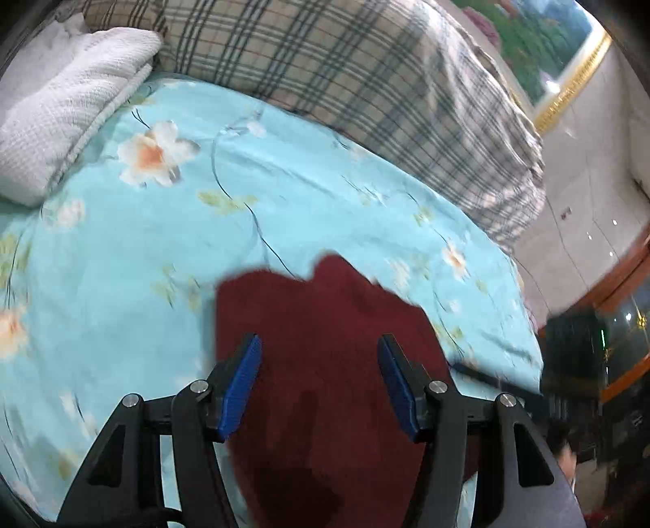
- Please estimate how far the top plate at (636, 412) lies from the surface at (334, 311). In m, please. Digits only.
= Top plate not found
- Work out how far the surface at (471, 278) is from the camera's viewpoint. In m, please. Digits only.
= 0.51
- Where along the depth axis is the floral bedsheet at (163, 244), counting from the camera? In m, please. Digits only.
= 0.19
